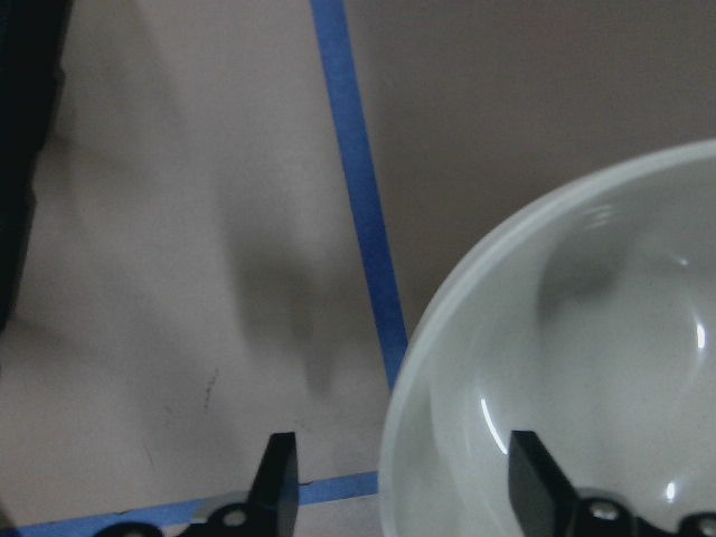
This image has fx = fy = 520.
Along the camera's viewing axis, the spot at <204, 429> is 0.21 m out.
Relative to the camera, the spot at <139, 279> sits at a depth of 0.19 m.
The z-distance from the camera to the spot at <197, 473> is 0.22 m.
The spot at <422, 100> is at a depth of 0.17 m.
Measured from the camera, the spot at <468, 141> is 0.18 m away.
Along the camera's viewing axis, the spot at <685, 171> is 0.17 m out.
